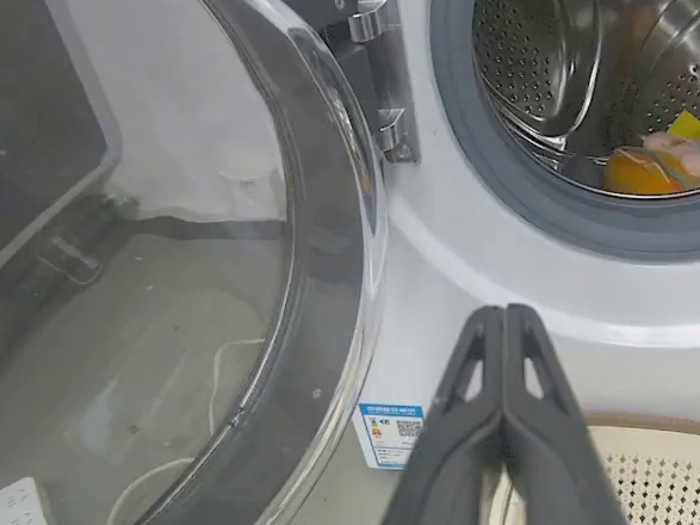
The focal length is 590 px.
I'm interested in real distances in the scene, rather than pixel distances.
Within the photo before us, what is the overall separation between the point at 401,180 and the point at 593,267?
17.3cm

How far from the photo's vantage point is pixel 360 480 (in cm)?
70.8

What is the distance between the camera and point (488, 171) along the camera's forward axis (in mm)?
442

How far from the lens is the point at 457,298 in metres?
0.50

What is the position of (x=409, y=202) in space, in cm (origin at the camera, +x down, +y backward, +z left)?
(-4.8, -48.0, -4.8)

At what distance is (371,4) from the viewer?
398 millimetres

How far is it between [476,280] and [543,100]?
15.24 inches

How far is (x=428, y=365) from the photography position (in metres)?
0.55

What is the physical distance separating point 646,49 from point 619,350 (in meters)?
0.43

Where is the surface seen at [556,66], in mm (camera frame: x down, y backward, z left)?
(-259, -731, -264)

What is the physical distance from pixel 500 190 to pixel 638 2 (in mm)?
403

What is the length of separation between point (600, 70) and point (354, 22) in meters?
0.48

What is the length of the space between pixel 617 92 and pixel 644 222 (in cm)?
37.4

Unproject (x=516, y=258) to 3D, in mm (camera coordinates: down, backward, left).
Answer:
(-4, -476, -138)

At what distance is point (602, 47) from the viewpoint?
69.8cm

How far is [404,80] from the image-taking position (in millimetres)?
424

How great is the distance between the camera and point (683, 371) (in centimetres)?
46.3

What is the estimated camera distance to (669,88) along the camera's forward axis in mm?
679
